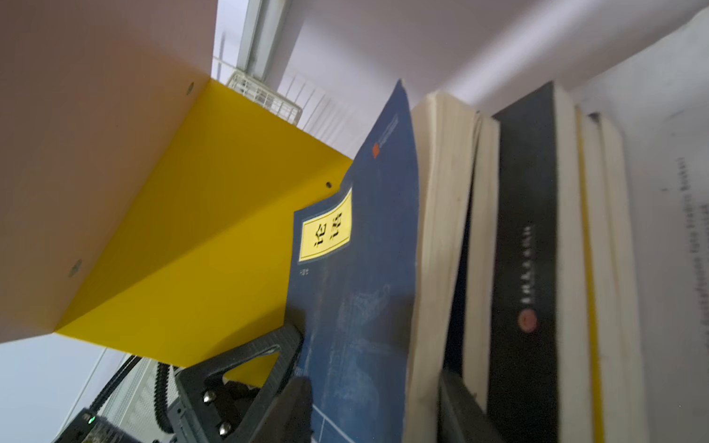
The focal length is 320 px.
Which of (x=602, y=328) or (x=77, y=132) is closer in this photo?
(x=602, y=328)

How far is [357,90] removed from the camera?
37.3 cm

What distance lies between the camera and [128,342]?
0.212 meters

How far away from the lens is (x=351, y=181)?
165 mm

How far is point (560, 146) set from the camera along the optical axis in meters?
0.104

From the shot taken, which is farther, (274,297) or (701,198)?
(274,297)

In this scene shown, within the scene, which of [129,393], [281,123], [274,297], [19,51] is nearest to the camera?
[19,51]

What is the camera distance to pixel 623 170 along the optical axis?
0.120 metres

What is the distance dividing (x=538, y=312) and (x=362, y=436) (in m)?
0.067

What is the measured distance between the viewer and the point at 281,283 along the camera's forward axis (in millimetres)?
261

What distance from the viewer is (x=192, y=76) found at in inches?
8.75

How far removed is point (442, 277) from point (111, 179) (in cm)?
17.8

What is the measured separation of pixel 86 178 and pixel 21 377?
59.2cm

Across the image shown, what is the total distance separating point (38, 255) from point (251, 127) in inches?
6.63

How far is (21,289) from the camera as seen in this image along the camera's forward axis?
0.461ft

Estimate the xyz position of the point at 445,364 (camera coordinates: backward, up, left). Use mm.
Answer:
(-102, -43, -30)

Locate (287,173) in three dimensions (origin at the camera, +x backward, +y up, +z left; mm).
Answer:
(-283, 40, 58)

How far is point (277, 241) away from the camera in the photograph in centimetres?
26.7

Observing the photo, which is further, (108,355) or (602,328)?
(108,355)

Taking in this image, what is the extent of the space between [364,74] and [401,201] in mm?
282

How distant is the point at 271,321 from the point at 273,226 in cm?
7.0

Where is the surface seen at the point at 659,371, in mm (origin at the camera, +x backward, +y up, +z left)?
(-94, -43, -94)

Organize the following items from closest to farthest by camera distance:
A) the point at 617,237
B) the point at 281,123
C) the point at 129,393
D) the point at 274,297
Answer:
the point at 617,237, the point at 274,297, the point at 281,123, the point at 129,393
